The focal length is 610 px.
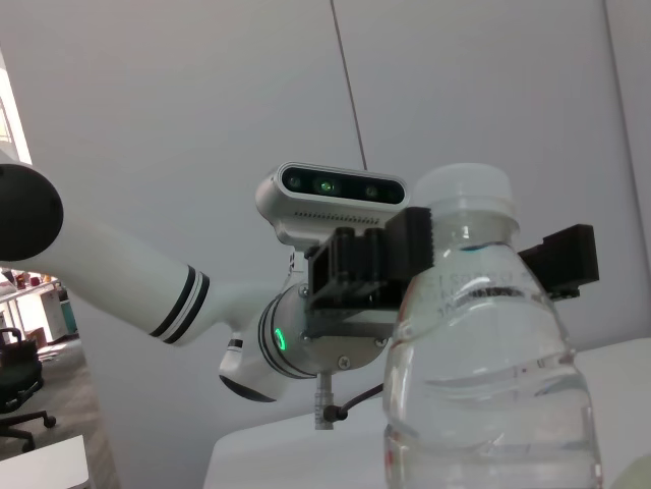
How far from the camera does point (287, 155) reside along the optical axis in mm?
770

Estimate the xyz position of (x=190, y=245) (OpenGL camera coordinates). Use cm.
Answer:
(-17.8, 0.1, -77.5)

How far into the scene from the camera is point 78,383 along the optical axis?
370.1 centimetres

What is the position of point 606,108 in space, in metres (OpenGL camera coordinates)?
(0.352, 0.176, -0.797)

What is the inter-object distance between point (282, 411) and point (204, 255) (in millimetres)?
225

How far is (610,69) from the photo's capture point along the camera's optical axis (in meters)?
0.792

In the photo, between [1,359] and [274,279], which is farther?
[1,359]

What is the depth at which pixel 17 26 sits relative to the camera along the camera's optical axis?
28.66 inches

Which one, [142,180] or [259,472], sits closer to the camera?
[259,472]

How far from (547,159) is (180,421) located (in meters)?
0.578

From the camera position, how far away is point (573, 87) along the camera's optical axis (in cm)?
79.0

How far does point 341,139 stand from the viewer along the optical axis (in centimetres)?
77.3

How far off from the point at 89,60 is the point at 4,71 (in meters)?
0.107

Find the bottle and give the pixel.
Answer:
[478,347]

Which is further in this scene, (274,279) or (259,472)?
(274,279)

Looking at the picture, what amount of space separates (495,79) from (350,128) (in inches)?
7.61

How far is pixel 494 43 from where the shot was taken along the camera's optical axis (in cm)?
77.4

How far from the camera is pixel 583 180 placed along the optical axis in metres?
0.805
